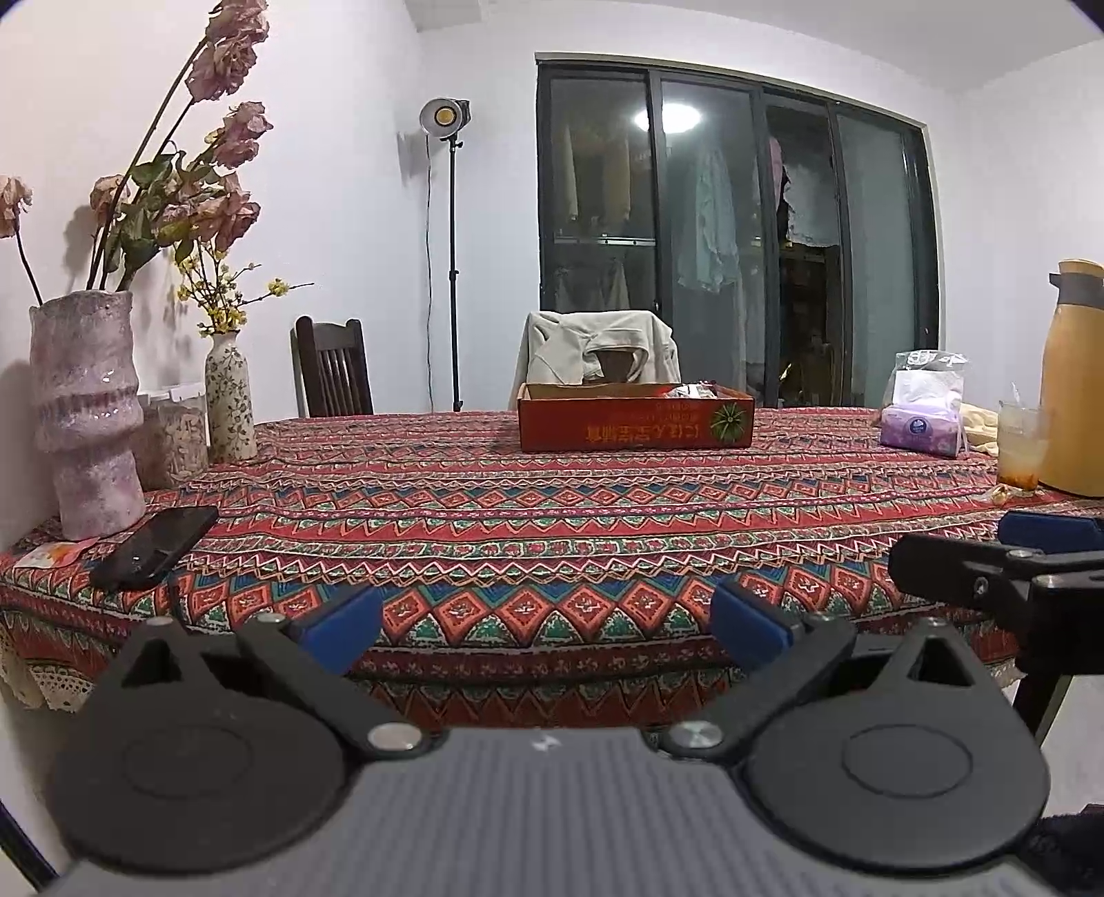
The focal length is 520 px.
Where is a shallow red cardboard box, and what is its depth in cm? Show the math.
Position in the image: (611, 415)
Edge pixels: (518, 417), (753, 417)
Apparent size = 753 − 518 = 235 px
True size ≈ 32.5 cm
Distance from the camera = focal length × true size / apparent size = 520 × 32.5 / 235 = 71.9 cm
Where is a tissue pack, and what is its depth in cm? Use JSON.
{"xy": [922, 428], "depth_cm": 63.0}
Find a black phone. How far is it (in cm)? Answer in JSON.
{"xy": [170, 534], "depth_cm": 36.7}
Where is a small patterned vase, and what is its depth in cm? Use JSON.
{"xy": [224, 372], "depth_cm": 62.8}
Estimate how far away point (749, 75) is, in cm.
196.9
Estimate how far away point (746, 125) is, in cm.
215.0
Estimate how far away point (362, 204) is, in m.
1.44
